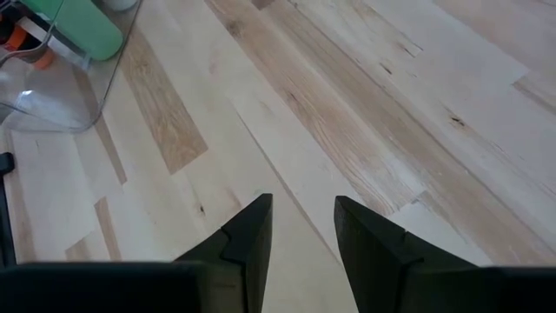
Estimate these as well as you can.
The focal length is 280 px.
Give me the depth of point column 22, row 182. (in cm) No need to be exact.
32
between point column 102, row 173 and point column 528, row 195 which is further from camera
point column 102, row 173
between point column 16, row 183 and point column 134, row 213 which is further from camera
point column 16, row 183
How much distance separates the camera from point column 92, row 209? (in cm) No need to be exact.
29
Point column 309, row 202 is how far from the camera? (in cm) No need to be exact.
24
